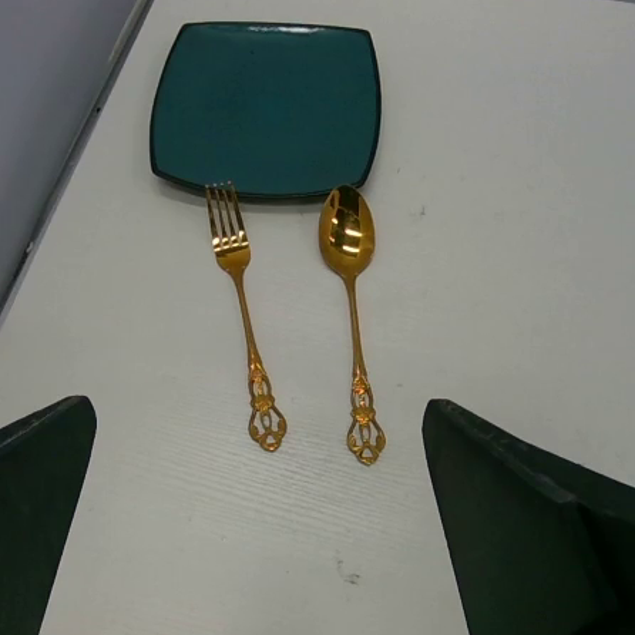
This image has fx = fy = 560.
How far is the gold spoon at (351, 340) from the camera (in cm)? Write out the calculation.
True size ≈ 19.8 cm
Opposite edges: (344, 185), (358, 460)
Apparent size = √((358 − 344)² + (460 − 185)²) = 275 px
Depth = focal length × true size / apparent size = 560 × 19.8 / 275 = 40.3 cm
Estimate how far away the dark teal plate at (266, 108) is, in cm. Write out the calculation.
True size ≈ 18.3 cm
Opposite edges: (154, 106), (379, 115)
Apparent size = √((379 − 154)² + (115 − 106)²) = 225 px
Depth = focal length × true size / apparent size = 560 × 18.3 / 225 = 45.5 cm
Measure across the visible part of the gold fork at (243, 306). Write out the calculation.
True size ≈ 20.2 cm
Opposite edges: (221, 187), (271, 450)
Apparent size = √((271 − 221)² + (450 − 187)²) = 268 px
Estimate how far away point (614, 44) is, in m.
0.489
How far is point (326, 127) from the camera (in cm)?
44.3
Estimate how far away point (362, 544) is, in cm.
34.8
